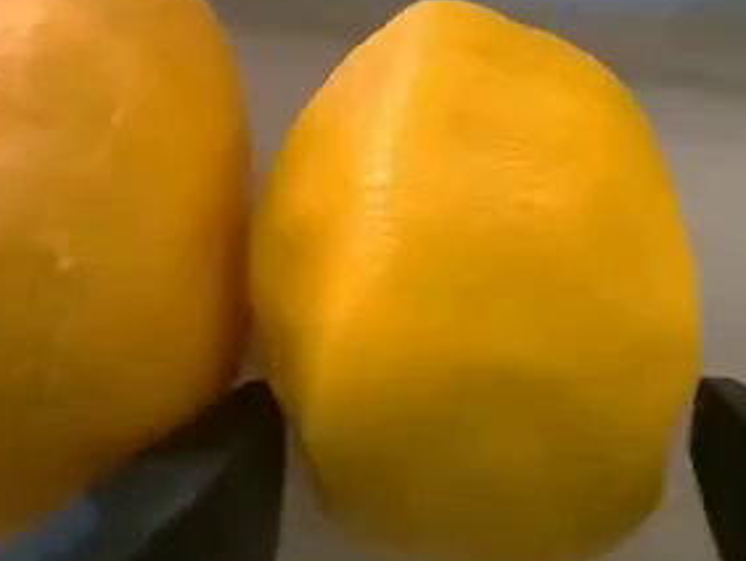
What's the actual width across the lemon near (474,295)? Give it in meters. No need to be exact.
0.05 m.
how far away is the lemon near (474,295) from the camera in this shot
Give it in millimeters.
83 mm.
